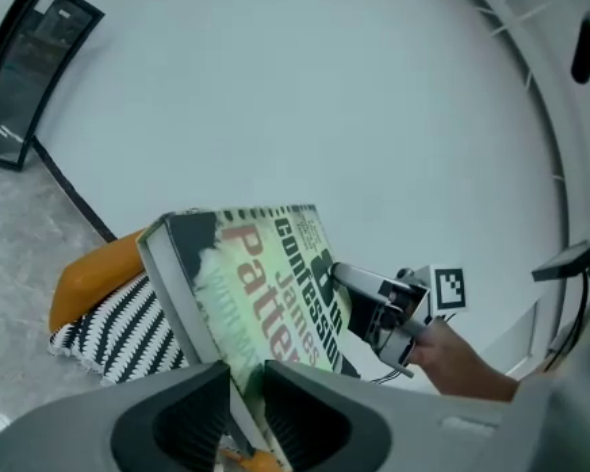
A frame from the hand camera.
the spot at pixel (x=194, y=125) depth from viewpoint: 84 centimetres.
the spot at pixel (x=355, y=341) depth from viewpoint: 119 centimetres.
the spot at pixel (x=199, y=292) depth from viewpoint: 9 centimetres.
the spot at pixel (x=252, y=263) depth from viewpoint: 13 centimetres.
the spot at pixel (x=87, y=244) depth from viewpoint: 81 centimetres.
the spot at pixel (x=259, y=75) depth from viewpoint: 81 centimetres.
